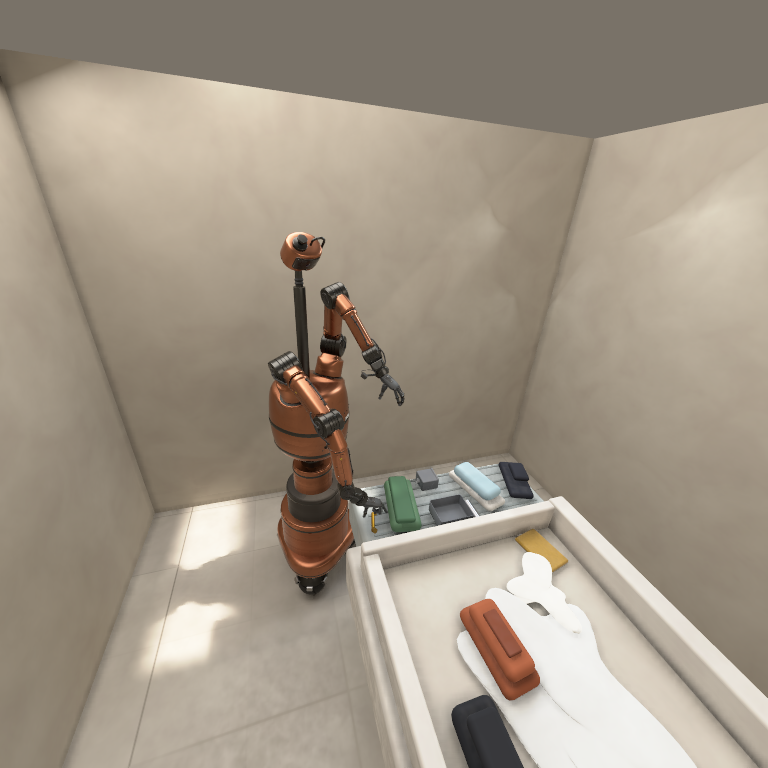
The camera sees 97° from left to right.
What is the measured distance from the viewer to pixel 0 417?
3.992 feet

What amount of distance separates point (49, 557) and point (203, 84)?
2.166 metres

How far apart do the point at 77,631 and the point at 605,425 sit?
3.103m

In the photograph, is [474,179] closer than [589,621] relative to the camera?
No

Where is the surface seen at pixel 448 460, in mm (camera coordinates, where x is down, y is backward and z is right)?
(711, -3141, 600)

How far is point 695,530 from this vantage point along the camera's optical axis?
1.835 meters

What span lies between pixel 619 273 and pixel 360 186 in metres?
1.674

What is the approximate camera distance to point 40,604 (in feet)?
4.337

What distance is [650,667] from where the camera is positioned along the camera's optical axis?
106.2 cm

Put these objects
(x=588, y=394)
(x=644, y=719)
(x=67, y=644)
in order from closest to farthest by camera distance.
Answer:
(x=644, y=719) → (x=67, y=644) → (x=588, y=394)

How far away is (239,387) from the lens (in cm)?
224.1

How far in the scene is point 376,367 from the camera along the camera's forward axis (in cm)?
143.2

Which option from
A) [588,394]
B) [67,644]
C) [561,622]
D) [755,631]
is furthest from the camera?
[588,394]

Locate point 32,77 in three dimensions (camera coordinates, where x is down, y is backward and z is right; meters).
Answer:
(-1.264, -1.394, -1.450)

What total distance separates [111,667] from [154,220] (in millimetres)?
2225

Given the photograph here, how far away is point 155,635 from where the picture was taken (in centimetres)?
178.3

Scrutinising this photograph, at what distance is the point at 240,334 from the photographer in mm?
2091

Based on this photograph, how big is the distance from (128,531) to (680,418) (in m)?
3.275

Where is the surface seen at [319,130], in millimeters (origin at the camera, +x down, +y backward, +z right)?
(-1315, -1752, -335)

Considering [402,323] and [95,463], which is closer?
[95,463]

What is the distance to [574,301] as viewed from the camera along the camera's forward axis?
2.449m

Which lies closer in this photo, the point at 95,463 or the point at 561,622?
the point at 561,622

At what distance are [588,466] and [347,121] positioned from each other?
268.3 centimetres
